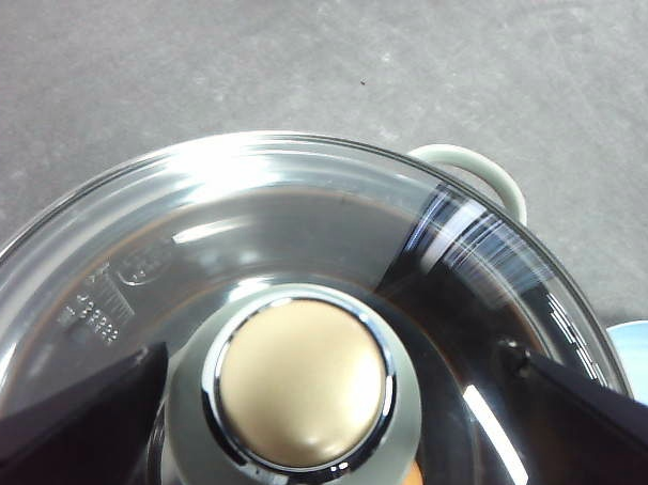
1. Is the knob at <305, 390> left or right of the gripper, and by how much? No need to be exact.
6 millimetres left
